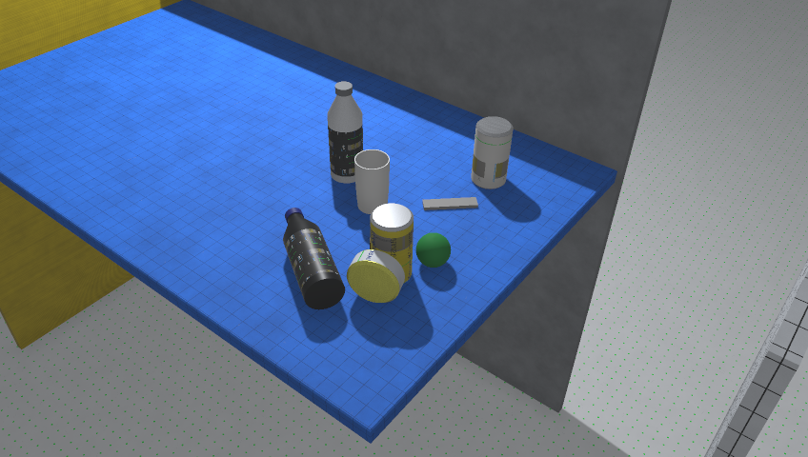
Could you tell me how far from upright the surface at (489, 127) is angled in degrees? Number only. 89
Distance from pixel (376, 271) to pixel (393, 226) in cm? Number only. 7.2
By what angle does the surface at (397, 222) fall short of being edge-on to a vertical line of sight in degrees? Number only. 88
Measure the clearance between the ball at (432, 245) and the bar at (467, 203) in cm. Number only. 11.2
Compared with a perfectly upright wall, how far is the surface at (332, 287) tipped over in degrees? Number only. 0
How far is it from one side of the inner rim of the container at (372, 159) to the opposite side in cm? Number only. 5.7
